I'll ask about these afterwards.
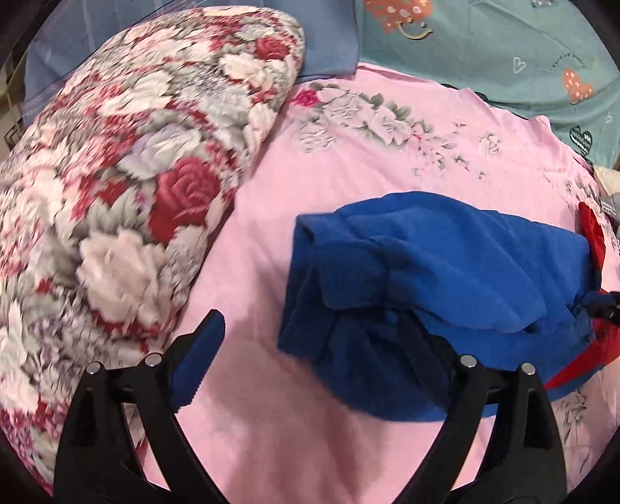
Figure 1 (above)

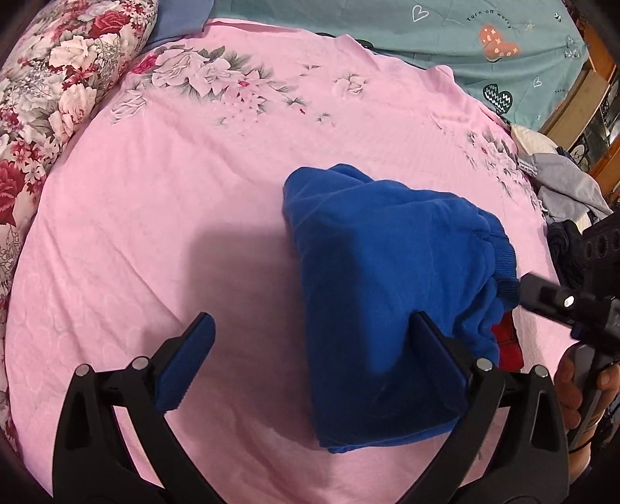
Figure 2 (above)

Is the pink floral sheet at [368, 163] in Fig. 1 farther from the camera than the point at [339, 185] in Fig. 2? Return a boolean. true
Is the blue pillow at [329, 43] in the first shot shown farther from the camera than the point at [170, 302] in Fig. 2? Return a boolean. true
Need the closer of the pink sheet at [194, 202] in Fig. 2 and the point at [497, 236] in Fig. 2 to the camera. the point at [497, 236] in Fig. 2
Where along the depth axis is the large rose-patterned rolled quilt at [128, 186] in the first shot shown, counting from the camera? 5.0 inches
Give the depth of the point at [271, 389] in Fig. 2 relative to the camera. 5.0 inches
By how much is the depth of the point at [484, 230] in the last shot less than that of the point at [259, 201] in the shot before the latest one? 4.7 inches
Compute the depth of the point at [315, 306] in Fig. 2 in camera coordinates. 4.4 inches
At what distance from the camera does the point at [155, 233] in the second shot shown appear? 5.9 inches
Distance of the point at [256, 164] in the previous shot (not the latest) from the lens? 11.0 inches
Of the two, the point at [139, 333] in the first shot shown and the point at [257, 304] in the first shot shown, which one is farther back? the point at [257, 304] in the first shot shown
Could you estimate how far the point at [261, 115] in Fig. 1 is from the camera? 9.8 inches
